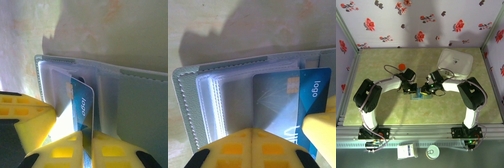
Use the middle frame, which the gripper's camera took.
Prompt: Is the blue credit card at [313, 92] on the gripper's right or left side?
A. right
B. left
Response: A. right

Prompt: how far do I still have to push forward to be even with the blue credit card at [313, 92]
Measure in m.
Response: 0.011m

